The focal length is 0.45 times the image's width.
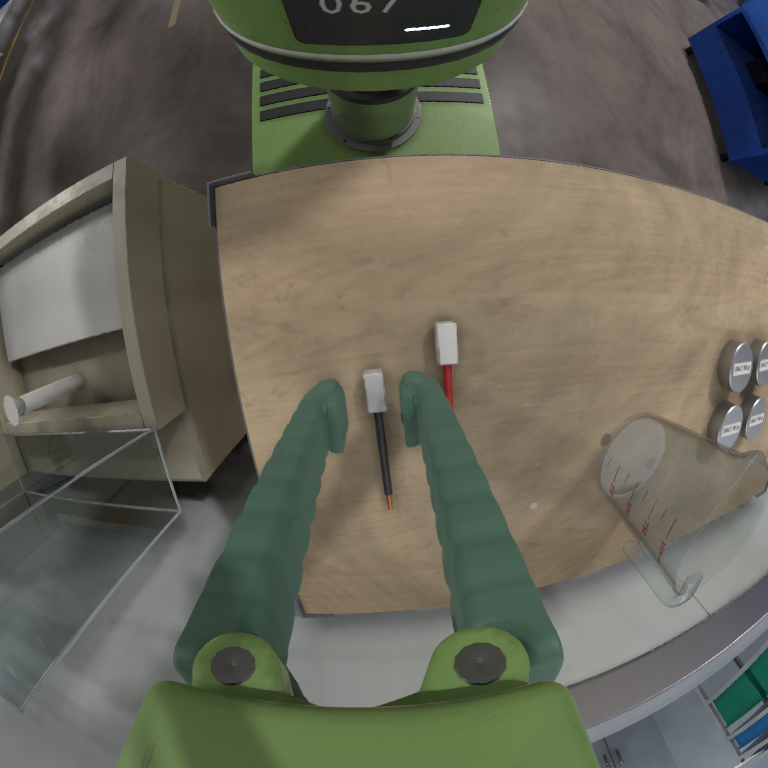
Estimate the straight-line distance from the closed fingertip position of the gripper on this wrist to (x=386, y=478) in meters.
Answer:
0.076

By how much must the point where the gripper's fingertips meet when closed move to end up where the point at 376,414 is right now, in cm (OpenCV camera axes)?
(0.2, 0.8, 2.5)

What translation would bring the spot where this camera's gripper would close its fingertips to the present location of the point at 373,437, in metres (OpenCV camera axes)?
(-0.001, 0.028, 0.040)

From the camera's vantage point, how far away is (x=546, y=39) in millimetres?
840

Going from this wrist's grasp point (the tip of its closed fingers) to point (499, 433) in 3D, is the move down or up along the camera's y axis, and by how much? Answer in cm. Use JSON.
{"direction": "down", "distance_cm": 2.6}

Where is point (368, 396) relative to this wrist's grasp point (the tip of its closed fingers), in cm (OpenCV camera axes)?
(-0.4, -0.6, 1.6)

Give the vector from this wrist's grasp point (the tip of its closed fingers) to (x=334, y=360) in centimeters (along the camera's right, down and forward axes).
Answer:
(-3.0, -3.3, 2.3)

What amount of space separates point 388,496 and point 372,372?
0.361 feet

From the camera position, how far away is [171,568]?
43.3 centimetres

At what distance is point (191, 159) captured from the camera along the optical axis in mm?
991

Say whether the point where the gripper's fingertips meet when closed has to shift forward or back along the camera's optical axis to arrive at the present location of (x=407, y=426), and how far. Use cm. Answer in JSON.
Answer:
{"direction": "back", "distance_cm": 3.3}

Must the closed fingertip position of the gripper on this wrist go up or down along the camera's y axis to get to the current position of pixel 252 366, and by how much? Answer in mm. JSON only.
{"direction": "up", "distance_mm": 29}

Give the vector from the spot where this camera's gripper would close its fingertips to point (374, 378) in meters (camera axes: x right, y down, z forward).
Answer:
(0.001, -0.019, 0.013)

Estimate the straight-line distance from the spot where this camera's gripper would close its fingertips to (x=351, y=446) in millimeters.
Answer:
58

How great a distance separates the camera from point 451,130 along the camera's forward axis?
56.8 centimetres

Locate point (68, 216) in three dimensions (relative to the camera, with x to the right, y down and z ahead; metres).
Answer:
(-0.500, -0.266, 0.335)

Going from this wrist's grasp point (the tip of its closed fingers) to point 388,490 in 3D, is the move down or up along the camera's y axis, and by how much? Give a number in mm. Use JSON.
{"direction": "down", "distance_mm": 74}

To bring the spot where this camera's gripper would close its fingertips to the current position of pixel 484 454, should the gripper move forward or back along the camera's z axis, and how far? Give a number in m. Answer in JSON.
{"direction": "forward", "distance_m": 0.046}
